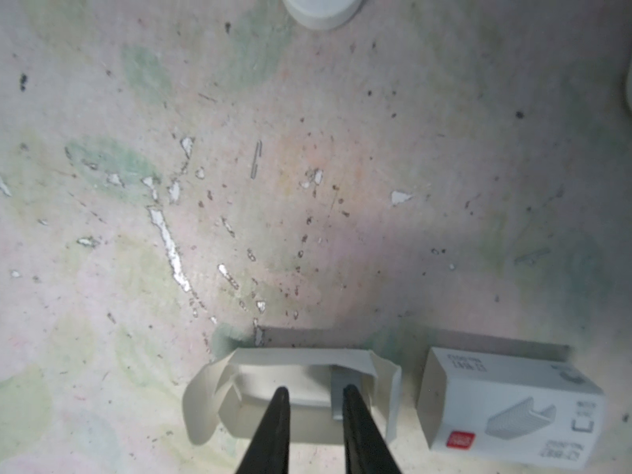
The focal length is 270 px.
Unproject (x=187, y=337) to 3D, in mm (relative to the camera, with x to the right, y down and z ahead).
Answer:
(-53, 39, 107)

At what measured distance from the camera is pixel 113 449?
11.8 centimetres

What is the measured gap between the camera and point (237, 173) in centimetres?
9.6

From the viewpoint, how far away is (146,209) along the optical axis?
3.90 inches

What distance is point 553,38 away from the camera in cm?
8.5

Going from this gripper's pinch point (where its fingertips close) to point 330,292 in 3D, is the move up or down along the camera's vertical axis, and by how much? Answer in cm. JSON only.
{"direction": "up", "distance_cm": 3.4}

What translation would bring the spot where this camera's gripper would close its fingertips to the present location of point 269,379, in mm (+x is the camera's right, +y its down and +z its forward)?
(-17, 0, 14)

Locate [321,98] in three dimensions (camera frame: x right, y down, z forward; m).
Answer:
(0.002, -0.043, 0.090)

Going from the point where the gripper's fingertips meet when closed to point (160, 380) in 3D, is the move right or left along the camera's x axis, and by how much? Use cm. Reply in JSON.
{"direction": "left", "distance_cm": 6.5}

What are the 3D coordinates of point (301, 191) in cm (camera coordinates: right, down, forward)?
(-0.5, -1.5, 9.6)

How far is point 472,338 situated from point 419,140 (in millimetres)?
72

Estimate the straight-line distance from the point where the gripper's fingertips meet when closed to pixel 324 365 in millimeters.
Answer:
14

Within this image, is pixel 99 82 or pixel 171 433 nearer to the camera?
pixel 99 82

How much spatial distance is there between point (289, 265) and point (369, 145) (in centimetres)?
4.9

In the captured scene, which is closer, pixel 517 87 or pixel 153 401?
pixel 517 87

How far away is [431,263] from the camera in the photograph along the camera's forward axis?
0.098 m

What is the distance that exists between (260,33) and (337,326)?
0.324 feet

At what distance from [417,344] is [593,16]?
0.369 ft

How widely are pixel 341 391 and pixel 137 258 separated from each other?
91mm

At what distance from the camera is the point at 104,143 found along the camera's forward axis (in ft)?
0.313

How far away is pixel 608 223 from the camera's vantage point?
0.307 feet

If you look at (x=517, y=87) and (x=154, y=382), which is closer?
(x=517, y=87)

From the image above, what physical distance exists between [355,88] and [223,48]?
45 mm

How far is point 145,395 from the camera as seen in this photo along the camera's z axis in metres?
0.113

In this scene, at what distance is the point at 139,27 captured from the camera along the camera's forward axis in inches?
3.49
